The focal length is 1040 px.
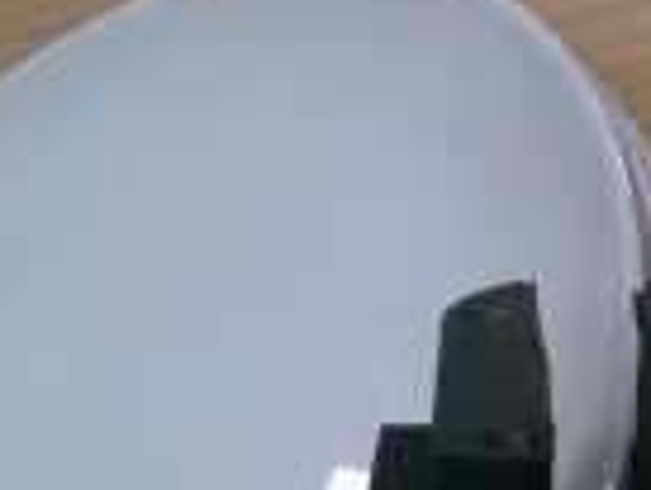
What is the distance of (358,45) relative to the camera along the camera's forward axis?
18.9 cm

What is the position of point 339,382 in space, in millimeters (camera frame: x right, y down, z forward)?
(3, 23, 173)

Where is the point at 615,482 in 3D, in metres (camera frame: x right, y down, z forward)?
(0.027, 0.022, 0.091)

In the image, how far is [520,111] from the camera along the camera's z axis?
158 mm

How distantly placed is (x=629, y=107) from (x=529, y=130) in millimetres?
33

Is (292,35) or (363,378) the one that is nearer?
(363,378)

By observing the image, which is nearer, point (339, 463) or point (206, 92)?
point (339, 463)

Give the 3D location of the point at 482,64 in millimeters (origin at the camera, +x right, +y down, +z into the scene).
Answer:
(26, -29, 167)

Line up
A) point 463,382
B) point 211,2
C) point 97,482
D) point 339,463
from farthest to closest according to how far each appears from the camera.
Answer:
1. point 211,2
2. point 97,482
3. point 339,463
4. point 463,382

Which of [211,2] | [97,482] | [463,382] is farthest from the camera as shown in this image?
[211,2]

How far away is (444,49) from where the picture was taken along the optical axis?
17.4 centimetres

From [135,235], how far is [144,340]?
2.3cm

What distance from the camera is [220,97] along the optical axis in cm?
21.1

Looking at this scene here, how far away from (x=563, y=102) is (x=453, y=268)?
0.03m

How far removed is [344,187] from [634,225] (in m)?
0.08

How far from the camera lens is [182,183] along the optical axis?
0.21 m

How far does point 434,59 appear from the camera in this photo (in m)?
0.17

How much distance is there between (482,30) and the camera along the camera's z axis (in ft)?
0.55

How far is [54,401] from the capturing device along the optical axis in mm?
208

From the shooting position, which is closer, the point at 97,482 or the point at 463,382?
the point at 463,382

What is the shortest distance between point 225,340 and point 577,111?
0.08 metres

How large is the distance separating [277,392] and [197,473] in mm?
20

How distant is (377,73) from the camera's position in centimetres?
18.5
